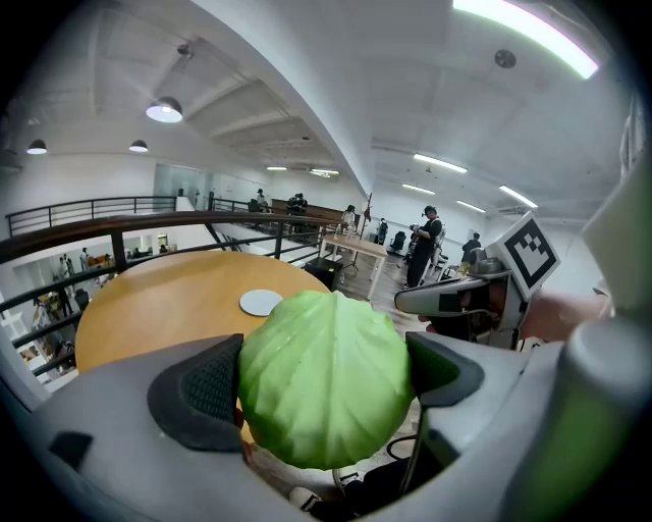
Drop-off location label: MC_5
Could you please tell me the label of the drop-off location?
MC_5
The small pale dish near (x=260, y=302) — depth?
The depth is 0.52 meters.
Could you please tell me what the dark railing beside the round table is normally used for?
Keeping people from falling
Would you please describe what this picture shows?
A wrist or gripper camera view shows a green cabbage between two gripper jaws, with a round wooden table, a railing and several people in a large white indoor space behind it.
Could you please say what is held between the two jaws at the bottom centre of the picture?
A green cabbage
